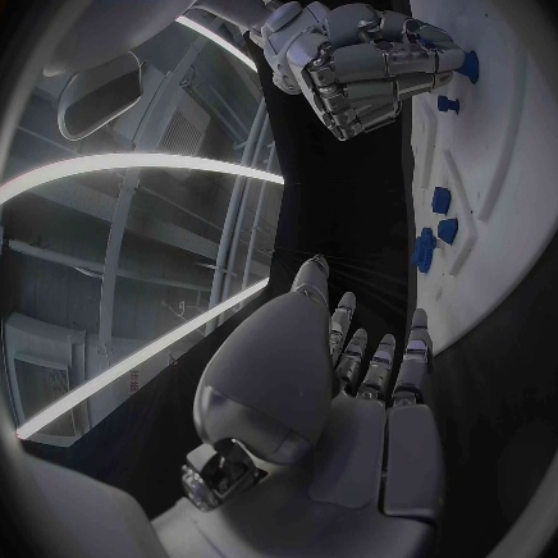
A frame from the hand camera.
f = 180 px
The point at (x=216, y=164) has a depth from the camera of 145cm.
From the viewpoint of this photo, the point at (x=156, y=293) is 193cm away.
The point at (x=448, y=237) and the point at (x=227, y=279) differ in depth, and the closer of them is the point at (x=448, y=237).
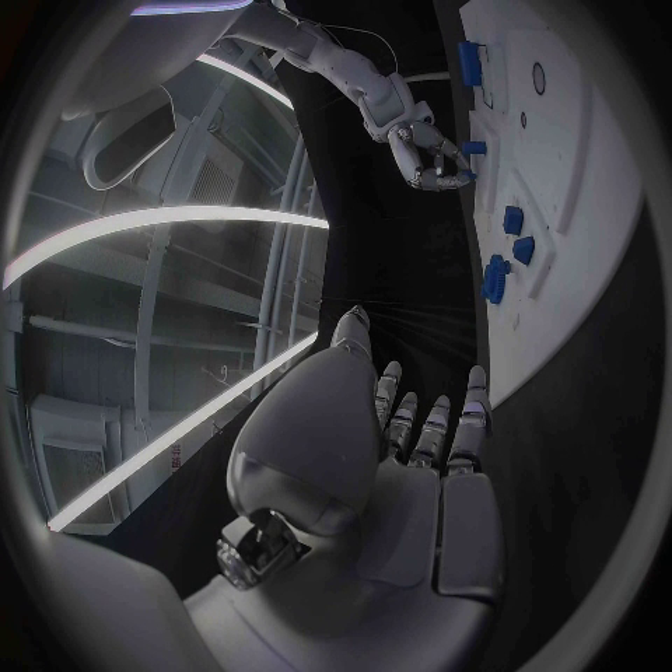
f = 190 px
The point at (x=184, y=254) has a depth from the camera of 155cm.
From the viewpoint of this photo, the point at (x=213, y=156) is 165cm away.
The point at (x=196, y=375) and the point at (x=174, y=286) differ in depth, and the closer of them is the point at (x=174, y=286).
